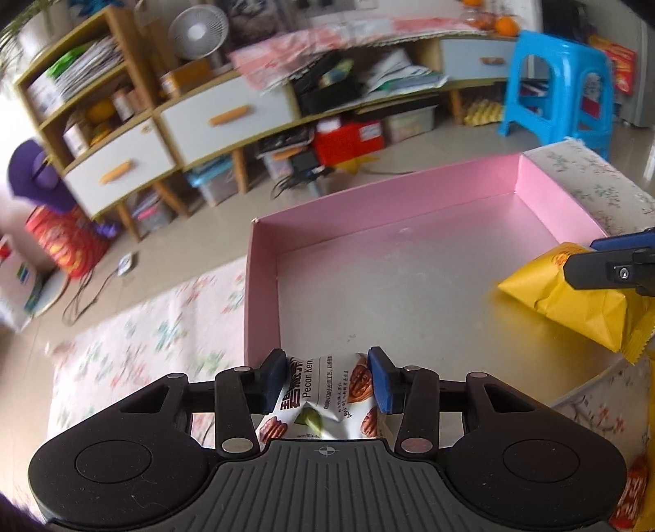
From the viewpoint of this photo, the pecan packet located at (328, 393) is 0.127 m away.
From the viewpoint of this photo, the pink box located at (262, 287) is 0.228 m away.
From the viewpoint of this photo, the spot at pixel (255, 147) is 0.942 m away.
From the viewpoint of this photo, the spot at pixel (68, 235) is 0.860 m away.
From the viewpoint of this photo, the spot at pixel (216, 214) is 0.974 m away.
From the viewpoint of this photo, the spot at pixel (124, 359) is 0.241 m away.
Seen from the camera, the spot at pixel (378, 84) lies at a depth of 0.828 m.
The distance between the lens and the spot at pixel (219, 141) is 0.822 m.
